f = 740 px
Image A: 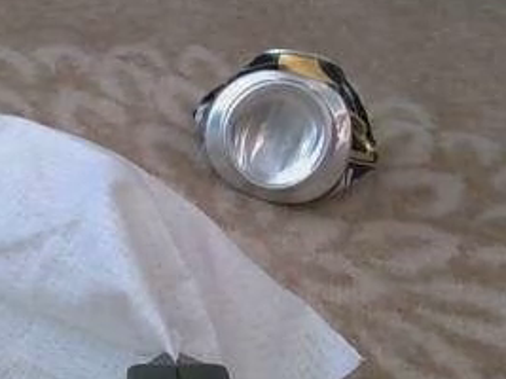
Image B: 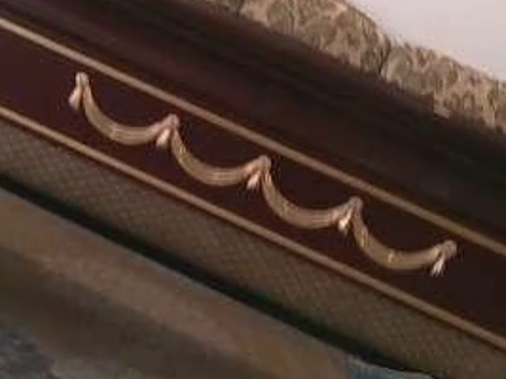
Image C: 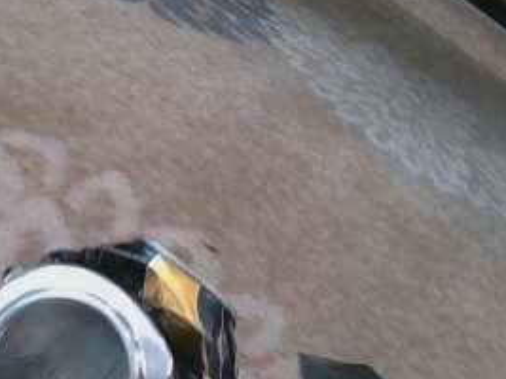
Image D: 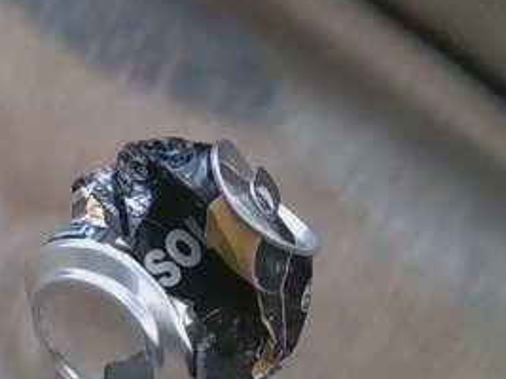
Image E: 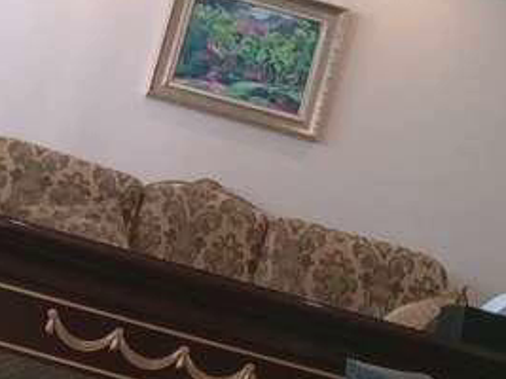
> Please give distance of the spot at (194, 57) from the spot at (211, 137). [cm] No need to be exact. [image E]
38
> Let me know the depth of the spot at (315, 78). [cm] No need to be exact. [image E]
347
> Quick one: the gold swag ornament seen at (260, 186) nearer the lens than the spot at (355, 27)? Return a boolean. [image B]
True
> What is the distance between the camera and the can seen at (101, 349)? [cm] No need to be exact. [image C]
22
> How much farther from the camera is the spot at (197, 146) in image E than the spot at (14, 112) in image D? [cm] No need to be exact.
291
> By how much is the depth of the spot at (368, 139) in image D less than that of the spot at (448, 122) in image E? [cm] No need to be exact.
267
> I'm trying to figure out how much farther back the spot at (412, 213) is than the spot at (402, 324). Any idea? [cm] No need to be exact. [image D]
21
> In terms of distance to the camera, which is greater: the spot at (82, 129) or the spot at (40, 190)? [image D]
spot at (82, 129)
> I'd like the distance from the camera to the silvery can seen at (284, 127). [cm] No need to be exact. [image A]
35
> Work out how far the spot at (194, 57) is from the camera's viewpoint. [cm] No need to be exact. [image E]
340
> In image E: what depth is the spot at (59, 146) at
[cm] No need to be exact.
326
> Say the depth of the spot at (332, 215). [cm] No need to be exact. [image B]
83
